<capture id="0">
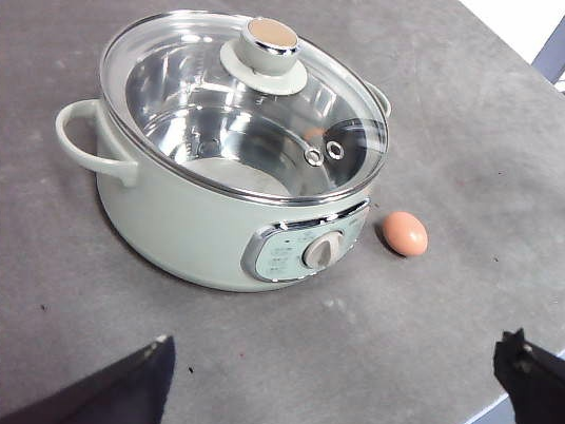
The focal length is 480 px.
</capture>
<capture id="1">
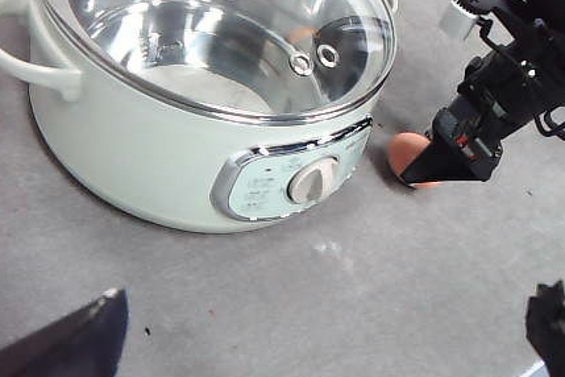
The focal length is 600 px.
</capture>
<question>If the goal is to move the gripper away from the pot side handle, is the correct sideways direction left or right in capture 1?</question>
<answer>right</answer>
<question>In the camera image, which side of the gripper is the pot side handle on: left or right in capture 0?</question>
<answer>left</answer>
